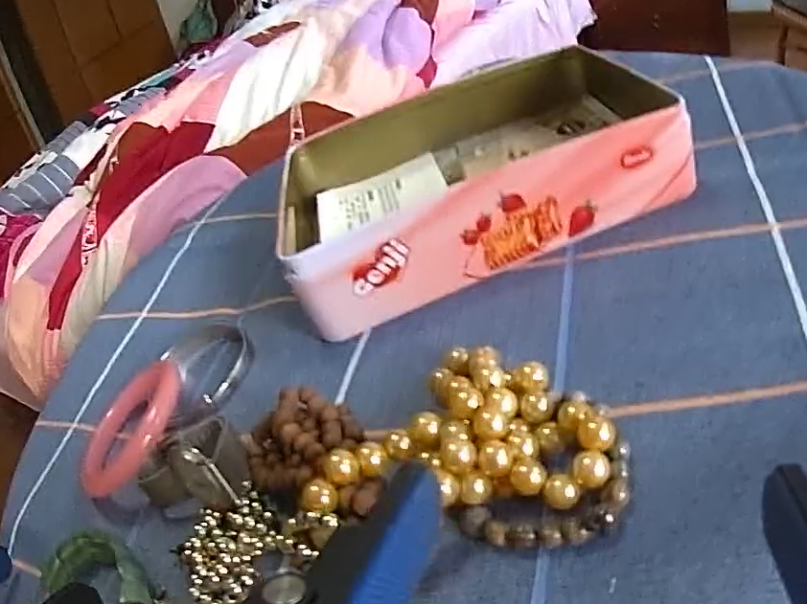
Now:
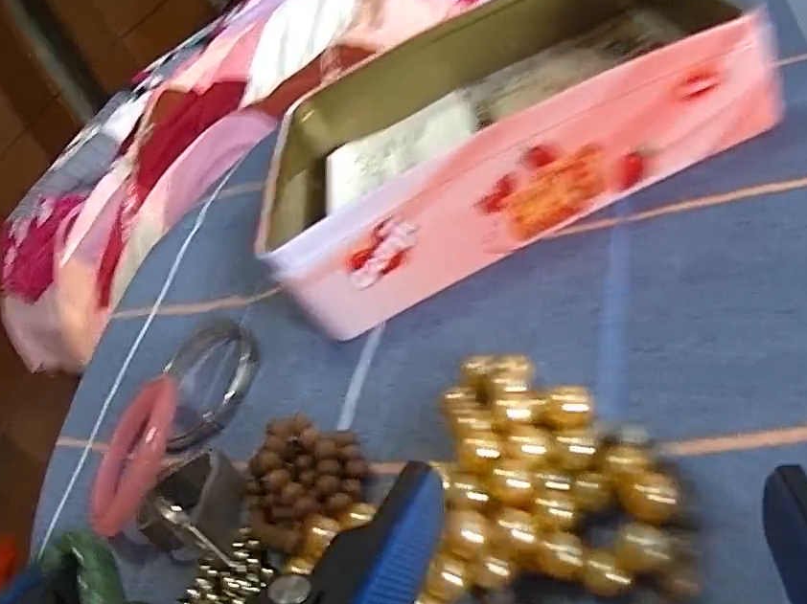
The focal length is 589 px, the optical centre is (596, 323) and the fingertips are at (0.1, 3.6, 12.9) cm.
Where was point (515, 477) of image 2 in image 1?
[495, 420]
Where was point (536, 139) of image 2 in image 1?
[508, 190]
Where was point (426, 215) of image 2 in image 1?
[417, 241]
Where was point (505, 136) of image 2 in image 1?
[488, 185]
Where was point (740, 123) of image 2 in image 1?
[668, 189]
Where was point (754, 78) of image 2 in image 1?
[682, 154]
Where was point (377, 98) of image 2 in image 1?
[360, 152]
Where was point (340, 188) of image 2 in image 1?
[327, 223]
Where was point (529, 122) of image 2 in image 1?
[507, 175]
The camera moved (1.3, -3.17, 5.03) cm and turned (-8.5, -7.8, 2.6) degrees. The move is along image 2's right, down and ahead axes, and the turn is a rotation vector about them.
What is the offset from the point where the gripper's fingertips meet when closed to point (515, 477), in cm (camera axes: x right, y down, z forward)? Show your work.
Match in image 1: (495, 420)
Lens distortion: small
Corrected for the turn = (495, 420) rotated by (8.5, 7.8, -2.6) degrees = (579, 334)
Shift in y = 334 - 477 = -143 px
Pixels from centre = 334 - 323 = 11 px
Depth = (focal length * move down - pixels from centre * move ahead) / shift = (589 * (-3.17) - 11 * 5.03) / (-143) = (-1867.13 - 55.33) / (-143) = -1922.46 / (-143) = 13.4 cm
Right of the camera = (x - centre x) * depth / focal length = (515 - 596) * 13.4 / 589 = -1.8 cm
Down from the camera = (y - centre y) * depth / focal length = (477 - 323) * 13.4 / 589 = 3.5 cm
Offset = (right, down, depth) - fingertips = (-1.8, 3.5, 13.4) - (0.1, 3.6, 12.9) = (-1.9, -0.1, 0.5) cm
If I closed now, would that point be between the fingertips? maybe
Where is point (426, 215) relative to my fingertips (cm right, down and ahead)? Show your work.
Match in image 1: (417, 241)
Lens distortion: small
Corrected for the turn = (417, 241) rotated by (8.5, 7.8, -2.6) degrees = (492, 160)
Shift in x = 492 - 426 = 66 px
Pixels from centre = 492 - 596 = -104 px
Depth = (focal length * move right - pixels from centre * move ahead) / shift = (589 * 1.3 - (-104) * 5.03) / 66 = (765.7 - (-523.12)) / 66 = 1288.82 / 66 = 19.5 cm
Right of the camera: about -5.9 cm
Down from the camera: about -3.7 cm
Offset = (right, down, depth) - fingertips = (-5.9, -3.7, 19.5) - (0.1, 3.6, 12.9) = (-6.0, -7.3, 6.6) cm
If I closed now, would that point be between the fingertips? no
